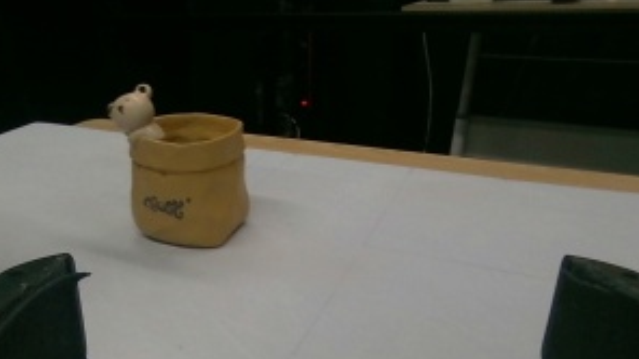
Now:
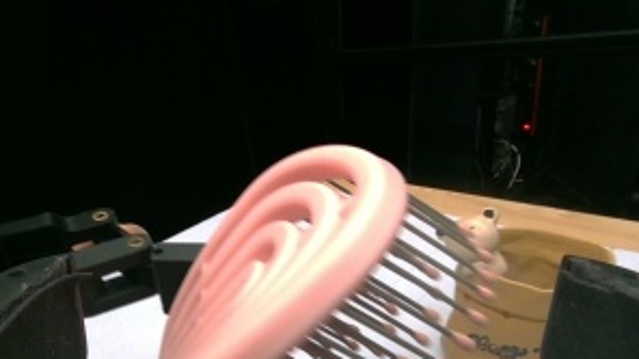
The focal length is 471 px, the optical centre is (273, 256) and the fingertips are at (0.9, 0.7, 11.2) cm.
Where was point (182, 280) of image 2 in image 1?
out of view
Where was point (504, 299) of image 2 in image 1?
[156, 158]
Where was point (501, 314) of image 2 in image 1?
[160, 173]
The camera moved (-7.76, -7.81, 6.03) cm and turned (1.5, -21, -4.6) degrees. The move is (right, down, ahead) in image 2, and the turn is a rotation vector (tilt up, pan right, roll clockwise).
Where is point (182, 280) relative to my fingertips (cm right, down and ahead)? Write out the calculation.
Match in image 1: out of view, so can't triangulate
Estimated depth ≈ 15.5 cm
Right of the camera = (x - centre x) · depth / focal length = (182 - 273) · 15.5 / 471 = -3.0 cm
Down from the camera = (y - centre y) · depth / focal length = (280 - 256) · 15.5 / 471 = 0.8 cm
From the fingertips = (right, down, depth) - fingertips = (-3.0, 0.8, 15.5) - (0.9, 0.7, 11.2) = (-3.9, 0.1, 4.3) cm
Between the fingers? no
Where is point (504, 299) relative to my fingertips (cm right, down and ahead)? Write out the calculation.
Match in image 1: (156, 158)
Lens distortion: small
Corrected for the turn = (156, 158) rotated by (-1.5, 21, 4.6) degrees = (339, 171)
Disparity in x = 339 - 504 = -165 px
Pixels from centre = 339 - 273 = 66 px
Depth = (focal length · move right - pixels from centre · move ahead) / disparity = (471 · (-7.76) - 66 · 6.03) / (-165) = (-3654.96 - 397.98) / (-165) = -4052.94 / (-165) = 24.6 cm
Right of the camera = (x - centre x) · depth / focal length = (504 - 273) · 24.6 / 471 = 12.1 cm
Down from the camera = (y - centre y) · depth / focal length = (299 - 256) · 24.6 / 471 = 2.2 cm
From the fingertips = (right, down, depth) - fingertips = (12.1, 2.2, 24.6) - (0.9, 0.7, 11.2) = (11.2, 1.5, 13.4) cm
Between the fingers? no
